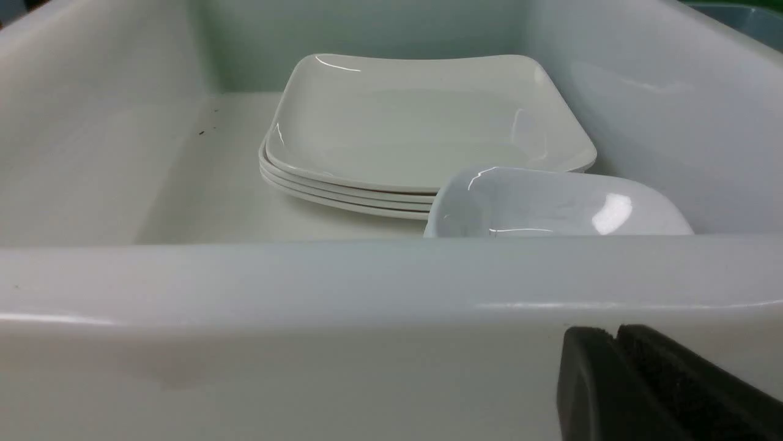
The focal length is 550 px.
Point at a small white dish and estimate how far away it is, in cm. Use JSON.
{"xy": [384, 123], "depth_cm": 46.6}
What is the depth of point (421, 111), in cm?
48.6
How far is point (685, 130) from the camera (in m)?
0.327
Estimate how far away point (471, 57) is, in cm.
58.4
